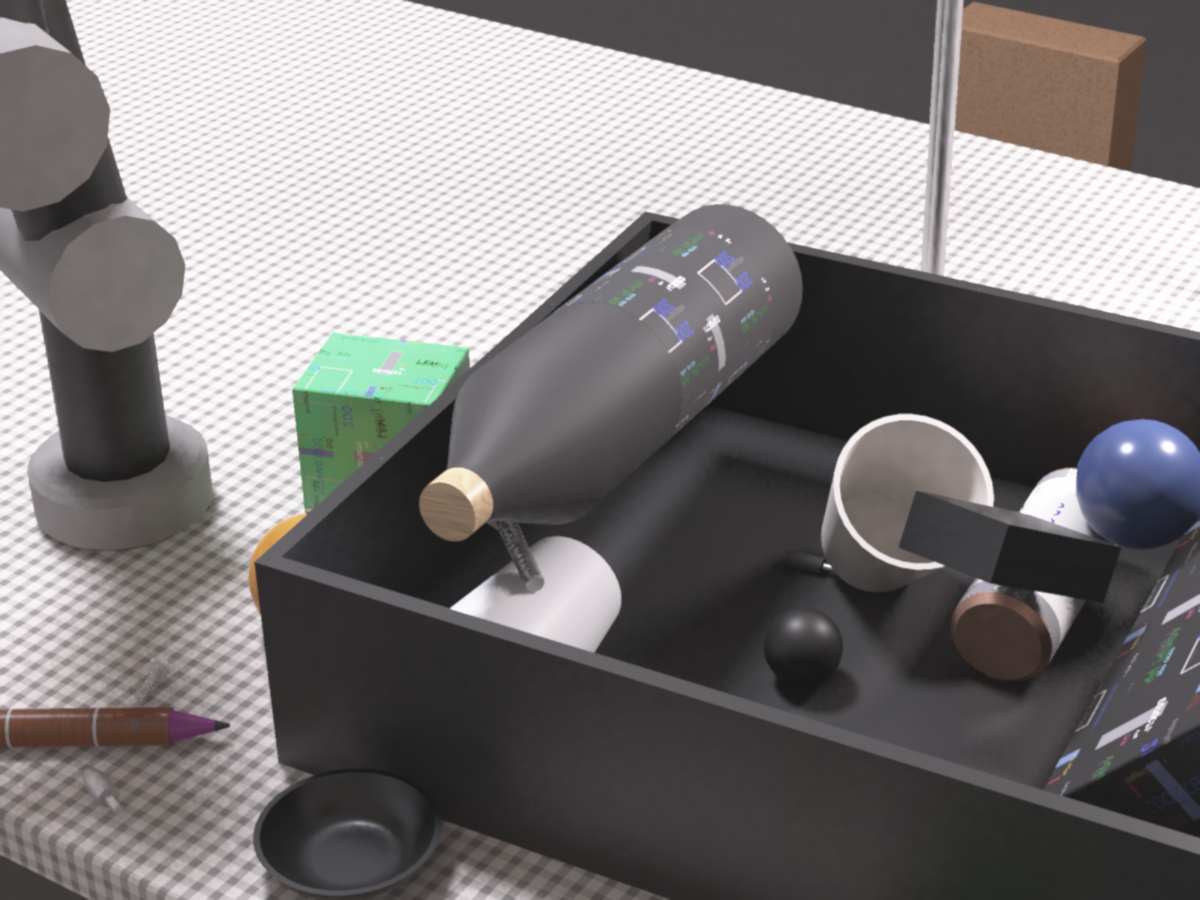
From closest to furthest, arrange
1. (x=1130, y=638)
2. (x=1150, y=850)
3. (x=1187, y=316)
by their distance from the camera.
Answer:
(x=1150, y=850) < (x=1130, y=638) < (x=1187, y=316)

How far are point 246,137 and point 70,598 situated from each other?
59.1cm

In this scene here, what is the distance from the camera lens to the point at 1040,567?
1.078m

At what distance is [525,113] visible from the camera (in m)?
1.776

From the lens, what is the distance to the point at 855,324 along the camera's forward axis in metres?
1.322

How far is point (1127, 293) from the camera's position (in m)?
1.516

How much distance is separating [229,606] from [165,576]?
48 millimetres

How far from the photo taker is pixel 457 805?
3.553 feet

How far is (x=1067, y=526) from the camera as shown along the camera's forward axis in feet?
3.916

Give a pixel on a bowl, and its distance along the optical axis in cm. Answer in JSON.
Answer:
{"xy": [347, 833], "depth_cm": 108.1}

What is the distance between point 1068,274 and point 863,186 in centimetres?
18.5

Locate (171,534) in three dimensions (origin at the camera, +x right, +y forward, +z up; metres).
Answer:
(-0.239, 1.291, -0.047)

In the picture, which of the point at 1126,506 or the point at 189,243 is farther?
the point at 189,243

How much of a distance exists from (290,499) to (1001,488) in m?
0.407

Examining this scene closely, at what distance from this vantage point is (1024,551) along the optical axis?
3.498 feet

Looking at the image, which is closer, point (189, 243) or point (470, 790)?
point (470, 790)

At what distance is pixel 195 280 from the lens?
155.6cm

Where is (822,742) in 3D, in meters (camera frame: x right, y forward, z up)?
(0.092, 0.954, -0.121)

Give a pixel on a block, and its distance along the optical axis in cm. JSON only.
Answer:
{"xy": [1009, 547], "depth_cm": 105.8}
